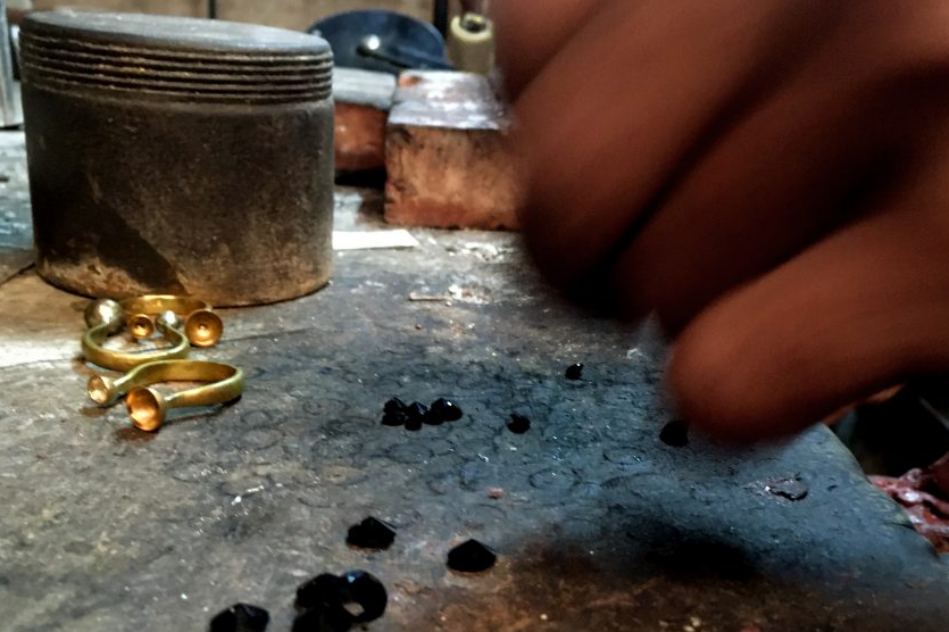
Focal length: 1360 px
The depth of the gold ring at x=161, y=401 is 8.4 inches.
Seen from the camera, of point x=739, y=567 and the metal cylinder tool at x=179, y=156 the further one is the metal cylinder tool at x=179, y=156.
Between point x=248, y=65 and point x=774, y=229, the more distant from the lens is point x=248, y=65.
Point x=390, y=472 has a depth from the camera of 8.2 inches.
